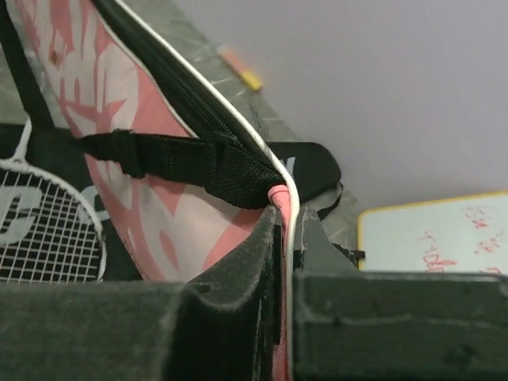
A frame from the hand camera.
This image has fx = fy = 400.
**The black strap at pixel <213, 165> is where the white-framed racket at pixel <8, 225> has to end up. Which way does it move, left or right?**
right

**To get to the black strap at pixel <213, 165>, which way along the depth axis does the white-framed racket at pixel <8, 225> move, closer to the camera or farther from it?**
closer

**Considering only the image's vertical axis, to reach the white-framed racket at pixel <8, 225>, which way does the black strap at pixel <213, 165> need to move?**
down

